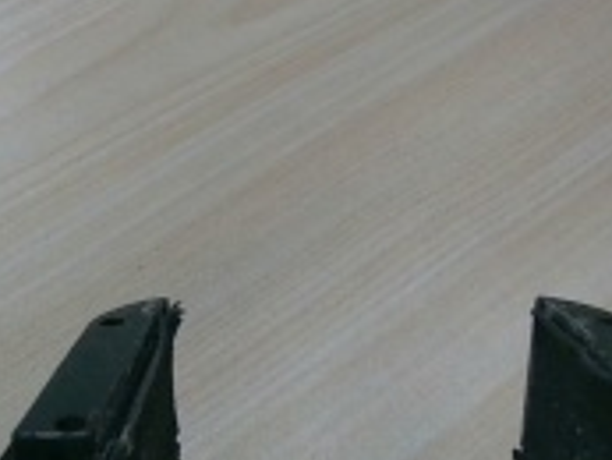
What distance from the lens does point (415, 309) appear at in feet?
0.556

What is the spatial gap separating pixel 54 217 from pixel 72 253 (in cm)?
1.2

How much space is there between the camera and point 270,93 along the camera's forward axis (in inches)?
8.33

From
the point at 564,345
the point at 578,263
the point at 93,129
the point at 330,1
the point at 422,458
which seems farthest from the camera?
the point at 330,1

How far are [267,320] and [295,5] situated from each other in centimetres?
10.8

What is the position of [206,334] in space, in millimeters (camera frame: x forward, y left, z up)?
(166, 22, -23)

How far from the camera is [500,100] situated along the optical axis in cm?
20.8

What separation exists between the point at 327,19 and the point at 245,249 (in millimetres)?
84

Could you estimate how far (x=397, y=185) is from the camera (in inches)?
7.53

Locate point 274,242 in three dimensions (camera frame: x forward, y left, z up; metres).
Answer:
(0.181, 0.008, -0.003)

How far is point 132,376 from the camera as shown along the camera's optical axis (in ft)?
0.267

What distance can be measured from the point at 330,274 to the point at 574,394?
92 millimetres

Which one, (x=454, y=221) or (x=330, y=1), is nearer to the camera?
(x=454, y=221)

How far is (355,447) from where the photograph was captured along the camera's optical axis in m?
0.150

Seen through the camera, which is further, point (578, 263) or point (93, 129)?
point (93, 129)

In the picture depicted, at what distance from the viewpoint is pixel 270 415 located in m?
0.155

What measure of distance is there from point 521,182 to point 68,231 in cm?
11.0

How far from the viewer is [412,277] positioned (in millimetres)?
175

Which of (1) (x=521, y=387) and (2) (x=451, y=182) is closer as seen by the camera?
(1) (x=521, y=387)

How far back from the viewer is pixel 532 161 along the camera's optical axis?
0.196 metres

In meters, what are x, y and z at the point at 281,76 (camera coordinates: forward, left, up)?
(0.215, 0.007, 0.042)

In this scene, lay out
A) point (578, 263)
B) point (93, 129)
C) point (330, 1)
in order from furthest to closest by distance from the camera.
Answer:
point (330, 1)
point (93, 129)
point (578, 263)
